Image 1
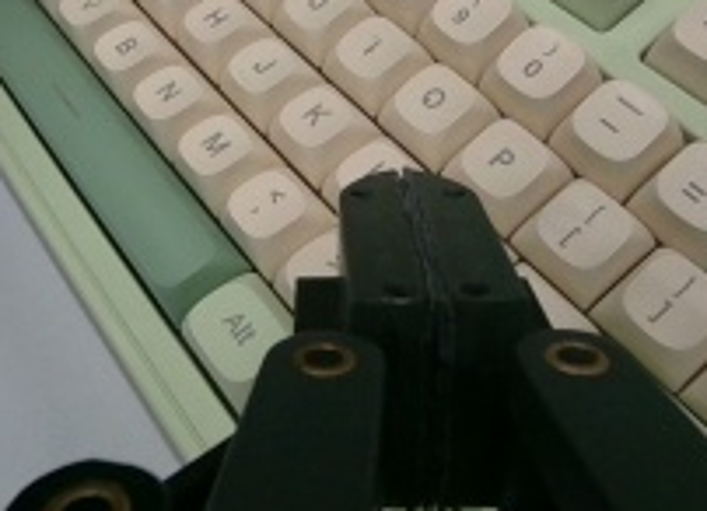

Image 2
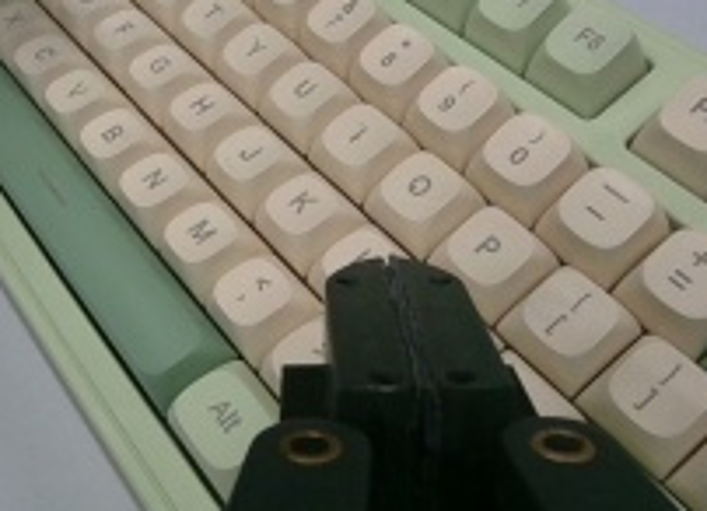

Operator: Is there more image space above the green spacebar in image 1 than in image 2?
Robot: no
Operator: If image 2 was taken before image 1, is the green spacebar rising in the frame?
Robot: yes
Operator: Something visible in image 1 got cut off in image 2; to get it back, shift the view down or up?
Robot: down
